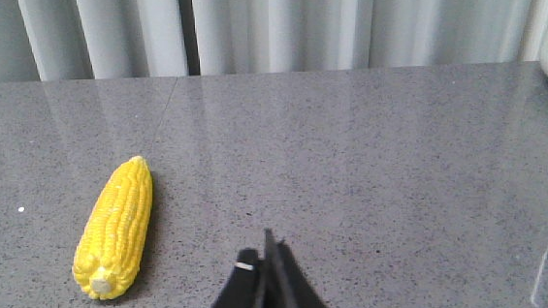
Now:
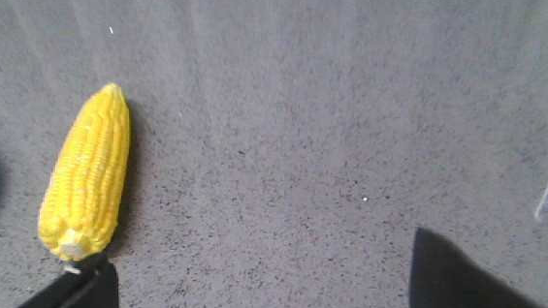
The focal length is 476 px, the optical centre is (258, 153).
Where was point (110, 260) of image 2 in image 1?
[131, 301]
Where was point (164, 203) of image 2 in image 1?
[180, 255]
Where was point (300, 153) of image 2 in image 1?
[300, 215]
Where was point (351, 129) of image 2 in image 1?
[345, 195]
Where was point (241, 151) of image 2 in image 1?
[248, 213]
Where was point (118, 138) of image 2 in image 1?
[143, 197]
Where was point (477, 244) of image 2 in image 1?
[458, 290]
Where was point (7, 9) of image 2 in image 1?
[46, 99]
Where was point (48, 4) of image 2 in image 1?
[83, 95]
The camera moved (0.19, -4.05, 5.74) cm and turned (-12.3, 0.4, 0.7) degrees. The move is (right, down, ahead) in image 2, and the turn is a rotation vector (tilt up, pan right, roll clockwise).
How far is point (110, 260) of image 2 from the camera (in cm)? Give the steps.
Match in image 1: (131, 301)
Lens distortion: small
With the camera's turn undone = (131, 301) rotated by (12.3, -0.4, -0.7) degrees = (134, 196)
Shift in y = 196 - 260 = -64 px
Pixels from centre = 196 - 153 = 43 px
Depth = (focal length * move down - pixels from centre * move ahead) / shift = (476 * (-4.05) - 43 * 5.74) / (-64) = (-1927.8 - 246.82) / (-64) = -2174.62 / (-64) = 34.0 cm
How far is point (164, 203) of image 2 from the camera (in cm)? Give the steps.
Match in image 1: (180, 255)
Lens distortion: small
With the camera's turn undone = (180, 255) rotated by (12.3, -0.4, -0.7) degrees = (179, 152)
Shift in y = 152 - 203 = -51 px
Pixels from centre = 152 - 153 = -1 px
Depth = (focal length * move down - pixels from centre * move ahead) / shift = (476 * (-4.05) - (-1) * 5.74) / (-51) = (-1927.8 - (-5.74)) / (-51) = -1922.06 / (-51) = 37.7 cm
